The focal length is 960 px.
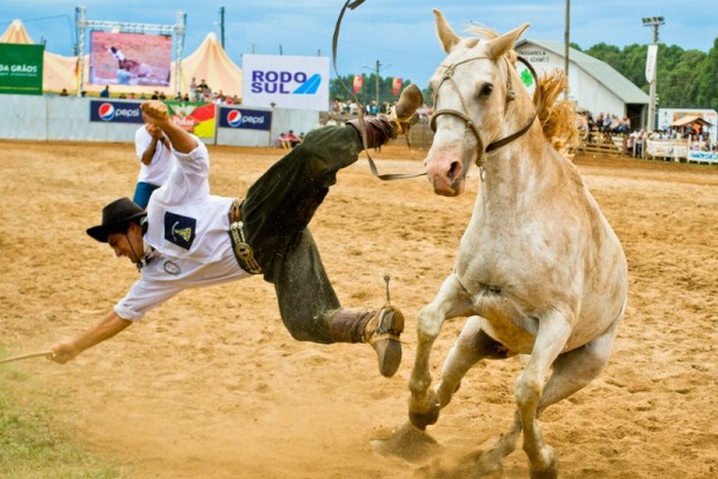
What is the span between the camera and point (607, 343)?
5958mm

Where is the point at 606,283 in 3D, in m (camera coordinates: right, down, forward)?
(1.46, 0.26, 5.66)

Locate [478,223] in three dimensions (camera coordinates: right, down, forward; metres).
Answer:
(0.64, -0.09, 5.12)

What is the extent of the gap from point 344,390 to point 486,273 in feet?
9.49

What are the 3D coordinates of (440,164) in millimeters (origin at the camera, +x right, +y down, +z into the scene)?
(377, -347, 4438)

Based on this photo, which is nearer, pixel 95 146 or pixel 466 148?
pixel 466 148

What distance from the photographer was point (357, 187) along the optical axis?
2179cm

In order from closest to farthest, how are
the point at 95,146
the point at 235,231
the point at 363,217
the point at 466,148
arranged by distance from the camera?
the point at 466,148 → the point at 235,231 → the point at 363,217 → the point at 95,146

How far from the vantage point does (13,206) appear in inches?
654

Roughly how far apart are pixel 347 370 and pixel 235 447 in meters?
2.02

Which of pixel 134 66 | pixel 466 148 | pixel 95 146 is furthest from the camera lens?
pixel 134 66

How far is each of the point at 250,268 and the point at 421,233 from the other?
355 inches

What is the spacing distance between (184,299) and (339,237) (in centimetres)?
409

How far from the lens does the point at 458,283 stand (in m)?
5.18

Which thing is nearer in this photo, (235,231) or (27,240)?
(235,231)

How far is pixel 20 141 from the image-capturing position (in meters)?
36.7

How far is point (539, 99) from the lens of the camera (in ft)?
17.7

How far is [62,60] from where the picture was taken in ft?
180

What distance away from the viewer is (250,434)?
21.6 feet

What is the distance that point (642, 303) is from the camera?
10.6 m

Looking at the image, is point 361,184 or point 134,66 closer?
point 361,184

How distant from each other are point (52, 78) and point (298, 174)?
50787 millimetres

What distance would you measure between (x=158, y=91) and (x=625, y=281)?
135ft
